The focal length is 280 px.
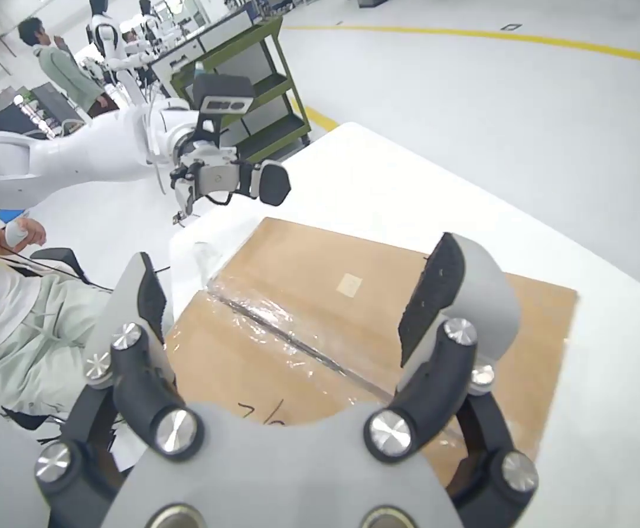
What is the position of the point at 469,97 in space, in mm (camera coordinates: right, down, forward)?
(879, -976, 1634)

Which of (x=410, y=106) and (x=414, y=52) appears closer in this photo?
(x=410, y=106)

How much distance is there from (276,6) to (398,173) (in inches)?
246.19

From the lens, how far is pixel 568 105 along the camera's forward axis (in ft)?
4.390

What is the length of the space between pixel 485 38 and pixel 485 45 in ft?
0.448

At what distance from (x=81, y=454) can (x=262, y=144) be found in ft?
6.693

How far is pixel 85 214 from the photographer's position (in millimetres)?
2642

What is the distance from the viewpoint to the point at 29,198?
16.16 inches

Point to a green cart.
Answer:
[260,91]

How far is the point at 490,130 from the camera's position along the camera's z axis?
4.656 feet

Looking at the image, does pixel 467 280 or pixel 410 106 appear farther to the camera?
pixel 410 106

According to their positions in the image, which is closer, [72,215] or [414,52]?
[414,52]

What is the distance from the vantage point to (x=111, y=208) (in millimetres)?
2504

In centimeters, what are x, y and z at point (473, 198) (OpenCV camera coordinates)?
(23.8, -10.1, 45.2)

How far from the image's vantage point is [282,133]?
73.26 inches

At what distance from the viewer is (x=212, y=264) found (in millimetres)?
604

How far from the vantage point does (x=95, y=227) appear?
238.2cm

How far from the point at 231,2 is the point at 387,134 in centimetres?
519.1
